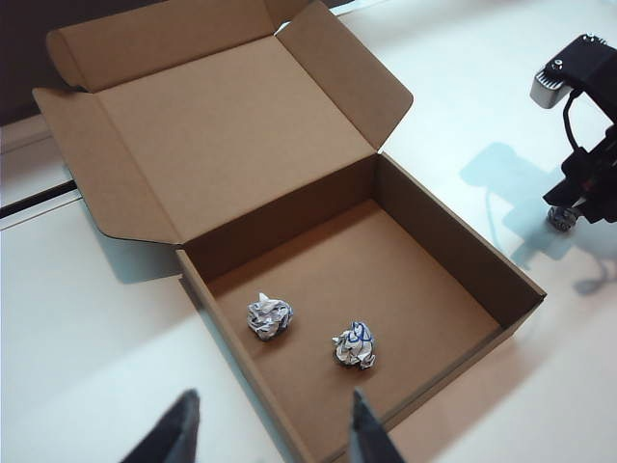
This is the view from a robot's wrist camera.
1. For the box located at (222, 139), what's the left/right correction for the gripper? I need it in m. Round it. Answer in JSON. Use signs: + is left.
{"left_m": 0.08}
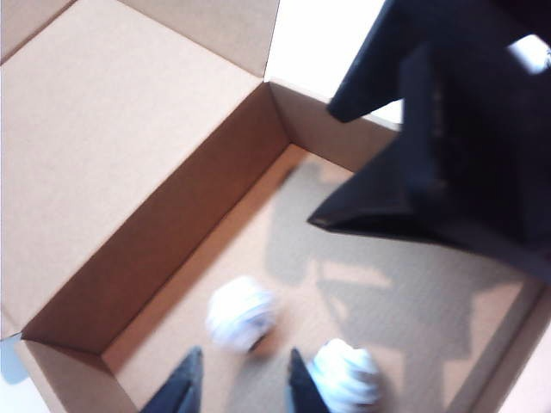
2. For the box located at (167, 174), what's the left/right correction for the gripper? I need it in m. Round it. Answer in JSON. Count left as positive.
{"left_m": 0.06}
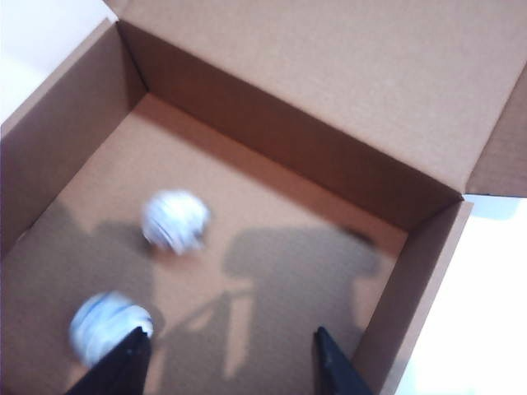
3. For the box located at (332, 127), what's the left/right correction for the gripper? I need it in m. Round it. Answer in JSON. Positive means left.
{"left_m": -0.04}
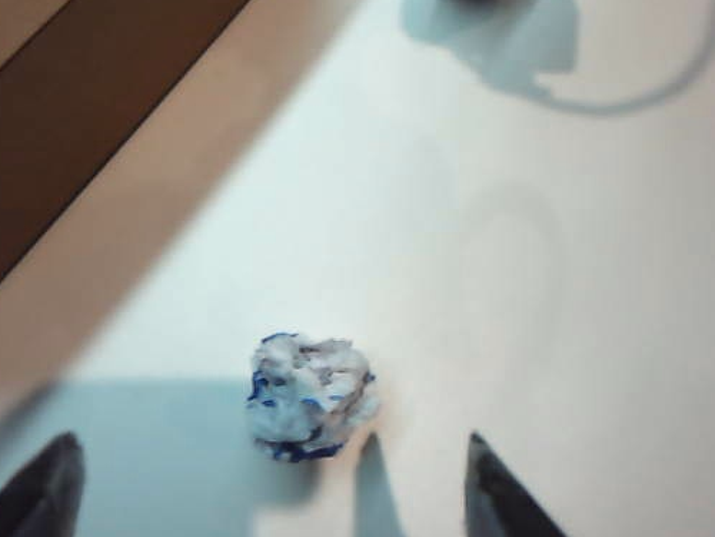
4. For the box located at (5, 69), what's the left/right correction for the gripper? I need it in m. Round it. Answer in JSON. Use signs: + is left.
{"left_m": 0.06}
